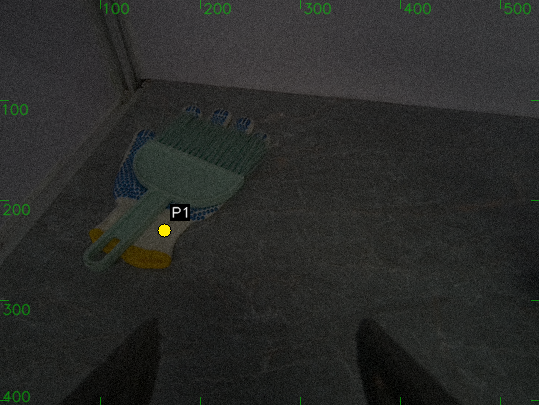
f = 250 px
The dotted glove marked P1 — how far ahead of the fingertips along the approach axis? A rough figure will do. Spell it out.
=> five inches
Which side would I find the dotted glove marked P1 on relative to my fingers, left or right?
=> left
